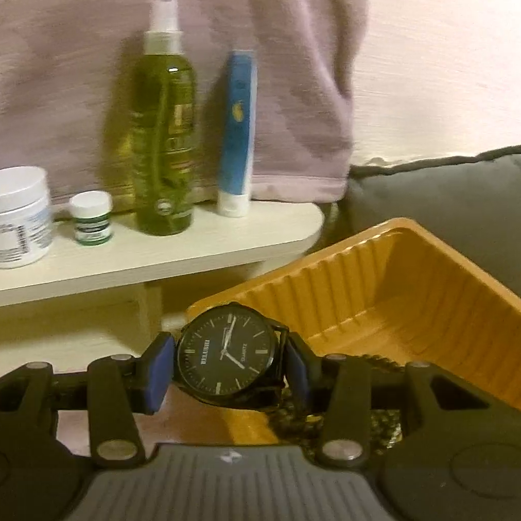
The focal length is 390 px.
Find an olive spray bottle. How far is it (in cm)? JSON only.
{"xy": [166, 137], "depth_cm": 25.8}
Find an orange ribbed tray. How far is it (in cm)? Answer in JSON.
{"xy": [436, 292], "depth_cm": 27.5}
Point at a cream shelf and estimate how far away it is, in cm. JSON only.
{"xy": [75, 275], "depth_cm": 24.1}
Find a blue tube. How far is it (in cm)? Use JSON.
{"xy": [237, 132], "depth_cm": 29.5}
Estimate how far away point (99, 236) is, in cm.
27.3
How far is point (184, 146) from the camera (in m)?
0.268
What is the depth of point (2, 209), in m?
0.220
